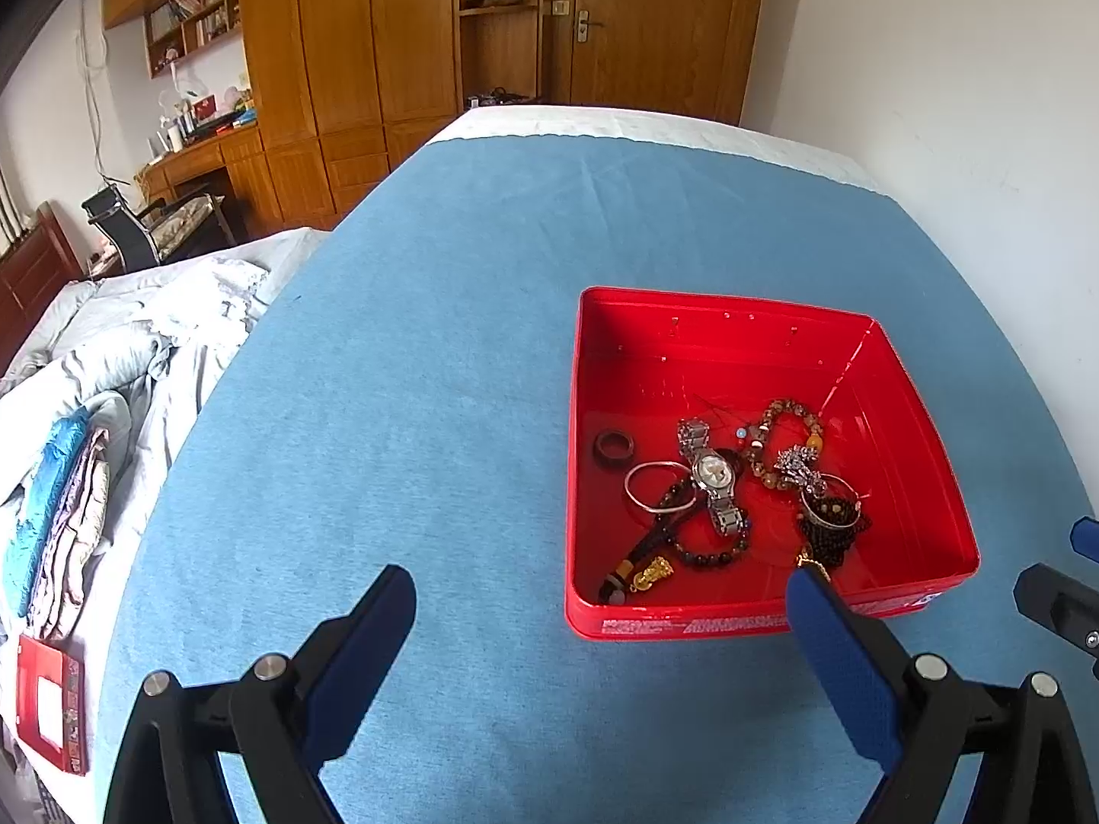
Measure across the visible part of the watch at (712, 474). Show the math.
Real span ≈ 7.9 cm
Edges: (687, 419), (737, 527)
Apparent span = √((737 − 687)² + (527 − 419)²) = 119 px
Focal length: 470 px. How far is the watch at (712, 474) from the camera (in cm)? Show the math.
Depth = focal length × real span ÷ apparent span = 470 × 7.9 ÷ 119 = 31.2 cm
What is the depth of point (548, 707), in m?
0.221
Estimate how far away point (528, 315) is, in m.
0.405
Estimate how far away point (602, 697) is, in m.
0.227
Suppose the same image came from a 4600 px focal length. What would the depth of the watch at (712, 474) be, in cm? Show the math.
Depth = focal length × real span ÷ apparent span = 4600 × 7.9 ÷ 119 = 305.4 cm
